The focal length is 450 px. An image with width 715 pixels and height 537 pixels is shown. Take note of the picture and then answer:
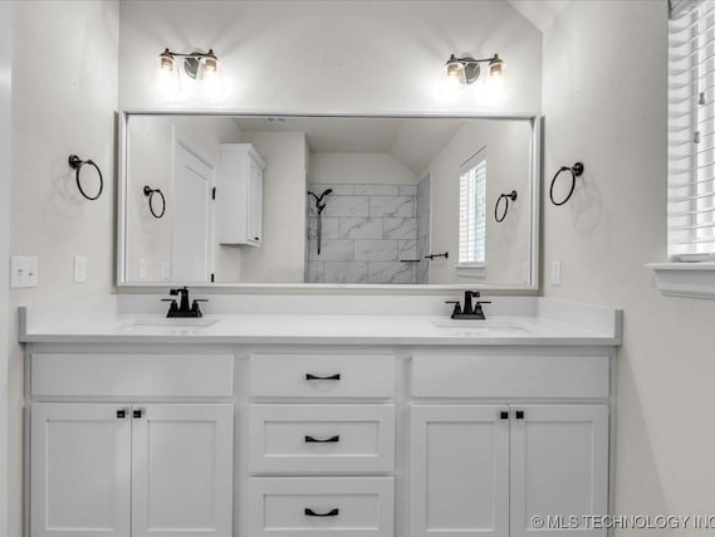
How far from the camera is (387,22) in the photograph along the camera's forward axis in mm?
2185

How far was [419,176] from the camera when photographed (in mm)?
2132

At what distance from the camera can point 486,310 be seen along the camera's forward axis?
2181mm

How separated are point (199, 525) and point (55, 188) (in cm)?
131

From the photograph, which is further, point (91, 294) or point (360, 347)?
point (91, 294)

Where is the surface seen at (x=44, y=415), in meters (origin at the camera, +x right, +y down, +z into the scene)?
(-1.07, 0.50, 1.55)

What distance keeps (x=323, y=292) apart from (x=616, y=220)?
1.25 metres

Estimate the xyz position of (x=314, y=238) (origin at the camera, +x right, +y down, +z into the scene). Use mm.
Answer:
(-200, -142, 2127)

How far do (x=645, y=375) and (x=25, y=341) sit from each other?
2.04 meters

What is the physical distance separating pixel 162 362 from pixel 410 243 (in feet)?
3.84

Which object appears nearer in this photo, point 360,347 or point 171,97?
point 360,347

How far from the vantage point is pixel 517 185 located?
2173mm

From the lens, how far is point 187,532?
5.13ft

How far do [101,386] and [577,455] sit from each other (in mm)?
1667

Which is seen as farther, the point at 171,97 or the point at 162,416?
the point at 171,97

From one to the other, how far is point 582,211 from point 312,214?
1152mm

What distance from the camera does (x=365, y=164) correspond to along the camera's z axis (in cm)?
214

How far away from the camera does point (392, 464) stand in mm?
1578

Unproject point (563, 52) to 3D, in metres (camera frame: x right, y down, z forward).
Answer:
(0.90, -0.94, 1.97)

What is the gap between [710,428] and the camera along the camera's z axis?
1180 mm

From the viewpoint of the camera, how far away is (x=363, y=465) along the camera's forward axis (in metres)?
1.58
